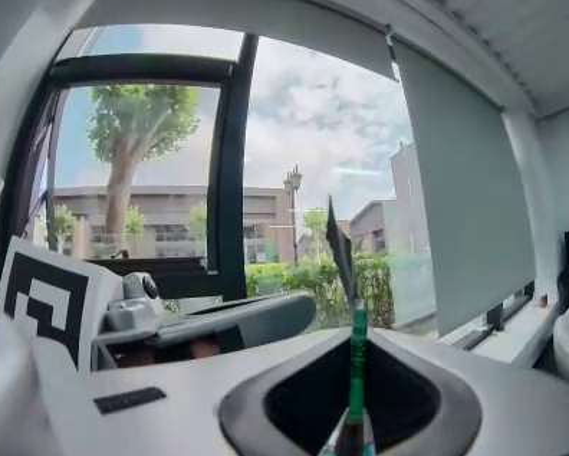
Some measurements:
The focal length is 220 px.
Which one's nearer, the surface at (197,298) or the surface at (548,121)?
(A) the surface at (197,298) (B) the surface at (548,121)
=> A
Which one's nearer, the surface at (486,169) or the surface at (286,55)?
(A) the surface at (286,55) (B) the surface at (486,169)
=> A
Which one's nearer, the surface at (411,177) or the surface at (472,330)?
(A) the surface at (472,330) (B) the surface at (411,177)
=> B
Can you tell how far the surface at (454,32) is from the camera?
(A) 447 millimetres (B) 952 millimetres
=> B
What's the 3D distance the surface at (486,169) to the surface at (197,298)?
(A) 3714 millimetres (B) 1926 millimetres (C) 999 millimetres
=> B
